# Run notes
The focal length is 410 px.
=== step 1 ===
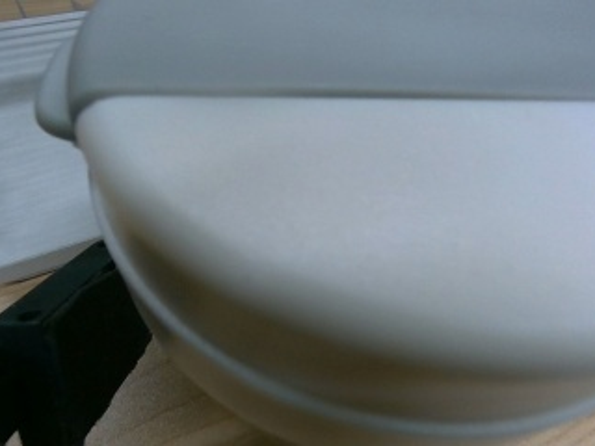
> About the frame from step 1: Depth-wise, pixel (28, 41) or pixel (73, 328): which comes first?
pixel (73, 328)
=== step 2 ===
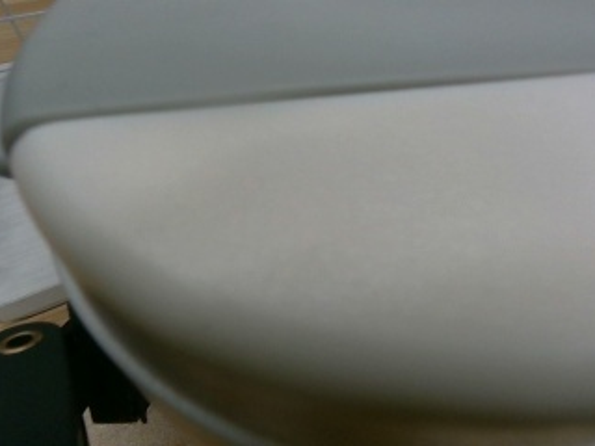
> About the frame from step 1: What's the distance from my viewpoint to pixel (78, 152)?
6.5 inches
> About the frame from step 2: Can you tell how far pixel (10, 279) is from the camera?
5.5 inches
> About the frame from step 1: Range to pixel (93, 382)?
2.8 inches
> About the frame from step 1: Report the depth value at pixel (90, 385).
2.7 inches
